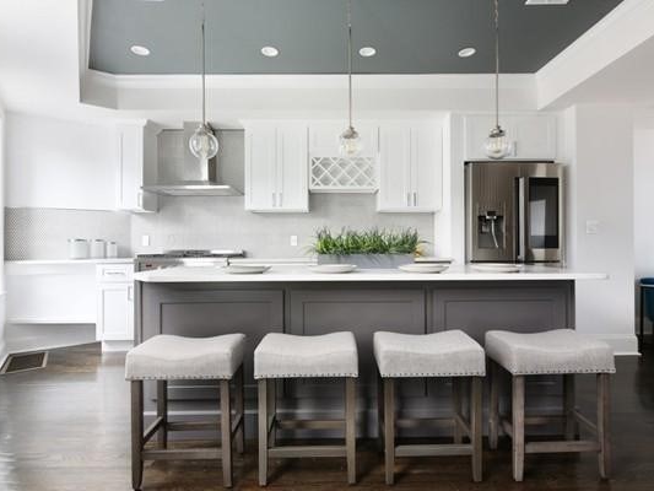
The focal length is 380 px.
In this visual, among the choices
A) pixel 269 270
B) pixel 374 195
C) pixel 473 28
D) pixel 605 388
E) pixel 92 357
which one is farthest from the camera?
pixel 374 195

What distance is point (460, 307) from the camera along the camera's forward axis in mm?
2093

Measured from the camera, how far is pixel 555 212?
368 centimetres

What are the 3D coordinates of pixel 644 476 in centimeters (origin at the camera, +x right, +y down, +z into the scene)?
(149, 108, 174)

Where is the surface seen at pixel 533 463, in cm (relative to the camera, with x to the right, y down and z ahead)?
(103, 108, 187)

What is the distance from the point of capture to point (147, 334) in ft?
6.89

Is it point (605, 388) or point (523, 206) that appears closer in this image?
point (605, 388)

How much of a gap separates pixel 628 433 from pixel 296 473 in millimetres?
1888

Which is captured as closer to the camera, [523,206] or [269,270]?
[269,270]

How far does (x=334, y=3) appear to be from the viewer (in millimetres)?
2969

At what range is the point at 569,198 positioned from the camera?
3.72m

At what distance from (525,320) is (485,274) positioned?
1.52 feet

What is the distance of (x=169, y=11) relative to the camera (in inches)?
121

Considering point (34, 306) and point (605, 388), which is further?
point (34, 306)

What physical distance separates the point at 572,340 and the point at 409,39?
9.16 feet

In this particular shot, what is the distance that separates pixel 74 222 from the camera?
4310 mm

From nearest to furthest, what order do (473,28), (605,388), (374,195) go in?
(605,388) < (473,28) < (374,195)

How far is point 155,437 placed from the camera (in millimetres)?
2165

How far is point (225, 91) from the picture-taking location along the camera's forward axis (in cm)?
386

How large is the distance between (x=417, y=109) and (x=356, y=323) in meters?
2.63

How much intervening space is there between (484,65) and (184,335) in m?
3.56

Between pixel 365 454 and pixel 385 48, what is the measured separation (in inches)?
127

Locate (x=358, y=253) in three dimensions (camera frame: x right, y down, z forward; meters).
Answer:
(0.20, 0.05, 2.36)
